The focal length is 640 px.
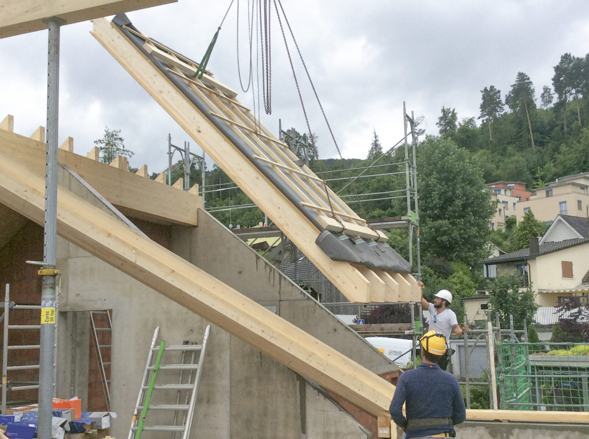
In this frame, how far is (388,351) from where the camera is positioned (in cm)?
1620

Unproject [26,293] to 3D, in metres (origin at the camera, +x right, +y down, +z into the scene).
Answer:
(-3.77, 1.04, 9.03)

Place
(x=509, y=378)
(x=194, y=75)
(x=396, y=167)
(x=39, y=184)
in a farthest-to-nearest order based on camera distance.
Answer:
(x=396, y=167) → (x=194, y=75) → (x=509, y=378) → (x=39, y=184)

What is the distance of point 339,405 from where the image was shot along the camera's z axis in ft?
23.0

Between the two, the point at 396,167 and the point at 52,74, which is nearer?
the point at 52,74

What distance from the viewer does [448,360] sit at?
18.8 feet

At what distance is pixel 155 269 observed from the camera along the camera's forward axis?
19.8 ft

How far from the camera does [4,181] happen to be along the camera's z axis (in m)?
5.80

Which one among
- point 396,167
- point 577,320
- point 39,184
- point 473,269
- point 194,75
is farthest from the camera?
point 396,167

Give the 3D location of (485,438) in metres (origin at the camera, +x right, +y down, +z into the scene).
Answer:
(1.88, 2.16, 6.21)

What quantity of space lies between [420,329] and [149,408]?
5.39 metres

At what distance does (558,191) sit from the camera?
62602 mm

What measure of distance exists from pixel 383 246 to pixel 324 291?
1439 cm

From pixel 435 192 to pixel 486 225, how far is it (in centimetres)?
358

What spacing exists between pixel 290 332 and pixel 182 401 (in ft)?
7.27

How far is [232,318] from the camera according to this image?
20.0ft

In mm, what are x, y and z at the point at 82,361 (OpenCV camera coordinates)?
(-2779, 1871, 8403)

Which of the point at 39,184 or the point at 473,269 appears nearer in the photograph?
the point at 39,184

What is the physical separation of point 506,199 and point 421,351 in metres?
65.9

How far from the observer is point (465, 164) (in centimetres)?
3584

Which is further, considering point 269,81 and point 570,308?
point 570,308

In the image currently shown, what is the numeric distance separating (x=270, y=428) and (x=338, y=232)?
7.85 feet

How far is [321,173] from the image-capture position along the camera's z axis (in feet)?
25.0
